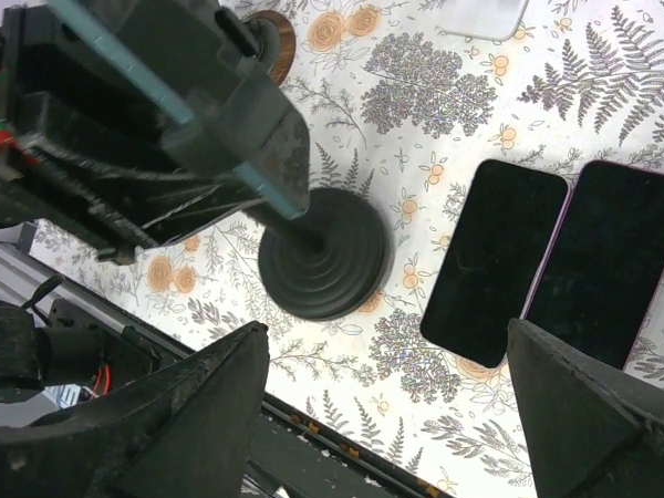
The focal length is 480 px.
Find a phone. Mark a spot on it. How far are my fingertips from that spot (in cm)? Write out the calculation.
Where the fingertips would meet: at (387, 330), depth ≈ 14.9 cm
Phone: at (514, 205), depth ≈ 34.5 cm
Ahead = object depth − fingertip depth = 34.5 − 14.9 = 19.6 cm
Right of the fingertips ≈ 9.0 cm
Down from the fingertips ≈ -6.6 cm
Straight-line distance = √(ahead² + right² + down²) = √(19.6² + 9.0² + (-6.6)²) = 22.6 cm
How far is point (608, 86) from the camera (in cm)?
33.4
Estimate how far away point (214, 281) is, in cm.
47.8
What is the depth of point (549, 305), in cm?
32.8
